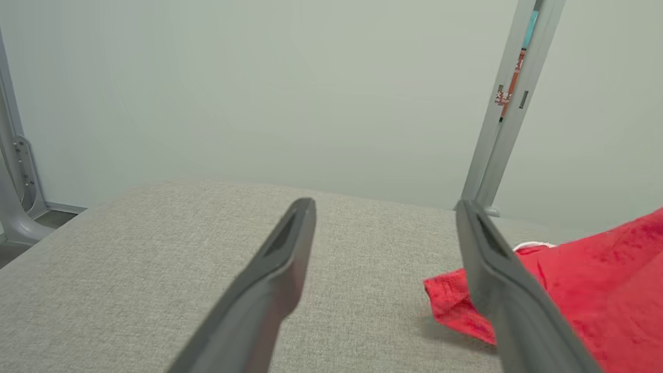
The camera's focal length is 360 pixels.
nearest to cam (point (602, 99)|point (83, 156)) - Point (602, 99).
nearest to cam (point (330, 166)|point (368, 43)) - Point (368, 43).
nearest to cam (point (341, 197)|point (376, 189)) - Point (341, 197).
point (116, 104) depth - 0.774 m.
